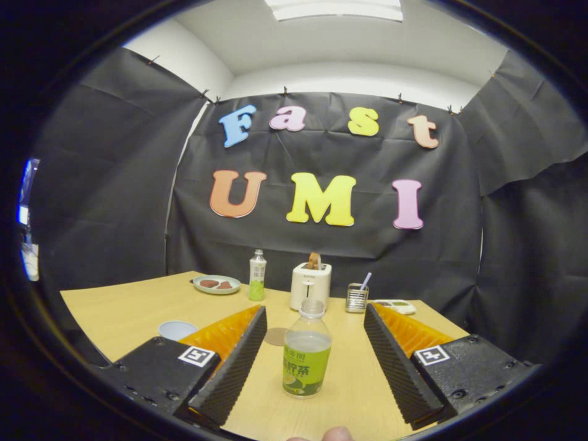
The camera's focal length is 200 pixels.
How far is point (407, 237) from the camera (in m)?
0.87
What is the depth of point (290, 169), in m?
0.97
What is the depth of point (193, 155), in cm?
99.9
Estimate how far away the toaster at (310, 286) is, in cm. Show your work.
True span ≈ 12.5 cm
Edges: (290, 285), (329, 288)
Apparent span = √((329 - 290)² + (288 - 285)²) = 39 px
Distance = focal length × true span / apparent span = 200 × 12.5 / 39 = 64.1 cm
